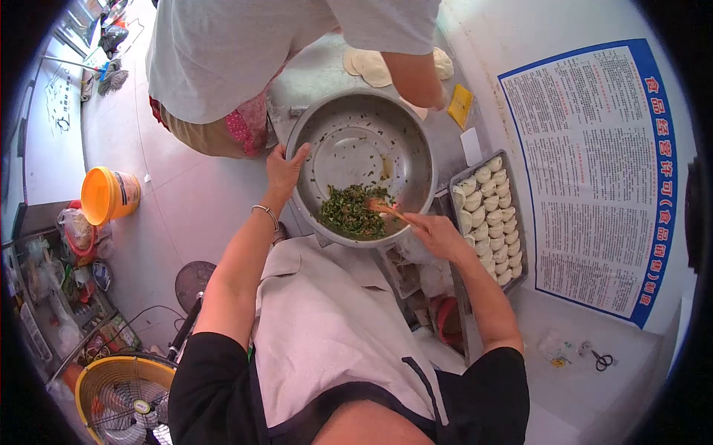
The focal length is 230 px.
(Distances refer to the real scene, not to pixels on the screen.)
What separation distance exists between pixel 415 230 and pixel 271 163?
328 mm

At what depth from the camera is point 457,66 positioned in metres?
0.709

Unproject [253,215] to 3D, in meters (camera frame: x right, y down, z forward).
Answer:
(-0.173, -0.003, 0.376)

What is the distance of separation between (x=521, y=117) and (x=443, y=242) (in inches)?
25.59

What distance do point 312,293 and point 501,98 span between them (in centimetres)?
91.0

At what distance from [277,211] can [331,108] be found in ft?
1.038

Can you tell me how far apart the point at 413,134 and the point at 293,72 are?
0.384 metres

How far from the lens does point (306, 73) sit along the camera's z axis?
55.4 centimetres

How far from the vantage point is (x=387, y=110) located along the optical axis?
1.941ft

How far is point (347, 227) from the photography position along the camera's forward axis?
58.4cm

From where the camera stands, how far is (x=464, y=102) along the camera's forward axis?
2.388 feet

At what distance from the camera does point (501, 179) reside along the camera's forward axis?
29.34 inches

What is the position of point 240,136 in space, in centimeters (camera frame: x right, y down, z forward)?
(-24.2, -17.6, 43.1)

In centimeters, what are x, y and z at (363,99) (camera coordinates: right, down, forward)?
(2.8, -32.3, 57.1)

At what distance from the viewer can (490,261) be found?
2.491 ft

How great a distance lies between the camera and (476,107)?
2.525ft

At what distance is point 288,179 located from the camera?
43.7 cm
